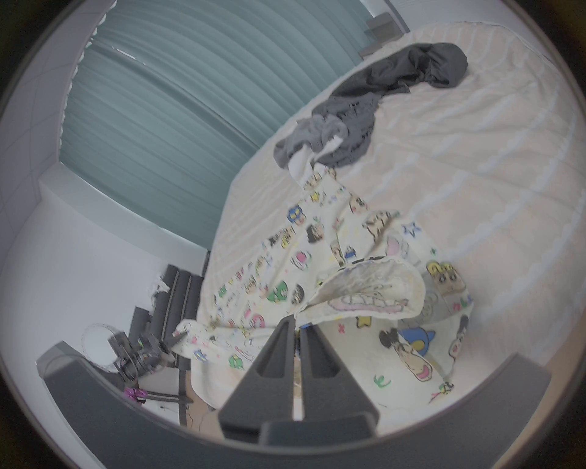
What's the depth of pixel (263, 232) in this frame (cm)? ~46.1cm
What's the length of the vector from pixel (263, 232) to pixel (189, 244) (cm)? ~212.4cm
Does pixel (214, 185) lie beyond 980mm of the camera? yes
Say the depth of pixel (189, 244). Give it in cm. ~203.8cm
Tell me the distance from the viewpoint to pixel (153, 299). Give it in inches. ~55.4in
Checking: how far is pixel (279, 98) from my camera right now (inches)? ~41.4in
